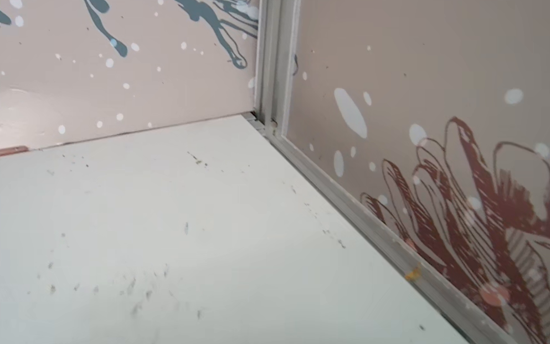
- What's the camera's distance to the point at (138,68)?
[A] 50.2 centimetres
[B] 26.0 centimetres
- [A]
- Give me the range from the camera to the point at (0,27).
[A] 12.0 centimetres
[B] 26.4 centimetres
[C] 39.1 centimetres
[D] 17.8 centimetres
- [C]
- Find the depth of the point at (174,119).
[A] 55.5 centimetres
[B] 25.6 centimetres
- [A]
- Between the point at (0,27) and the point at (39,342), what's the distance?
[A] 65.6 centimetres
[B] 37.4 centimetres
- [B]
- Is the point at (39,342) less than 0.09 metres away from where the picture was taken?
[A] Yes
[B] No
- [B]
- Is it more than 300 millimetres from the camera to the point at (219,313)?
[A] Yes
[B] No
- [B]
